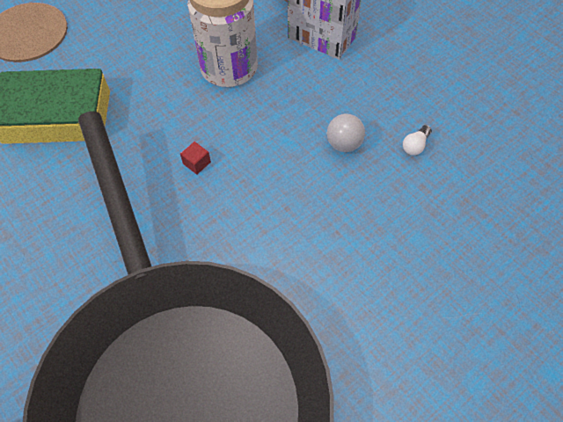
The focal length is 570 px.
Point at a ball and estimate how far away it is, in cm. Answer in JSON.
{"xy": [346, 133], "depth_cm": 57.7}
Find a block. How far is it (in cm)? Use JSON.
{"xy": [195, 157], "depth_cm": 58.2}
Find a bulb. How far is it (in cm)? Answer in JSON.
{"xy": [416, 141], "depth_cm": 58.8}
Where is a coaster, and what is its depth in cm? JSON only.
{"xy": [31, 32], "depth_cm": 69.8}
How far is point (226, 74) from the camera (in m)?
0.630
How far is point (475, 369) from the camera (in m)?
0.494
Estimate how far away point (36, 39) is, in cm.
69.2
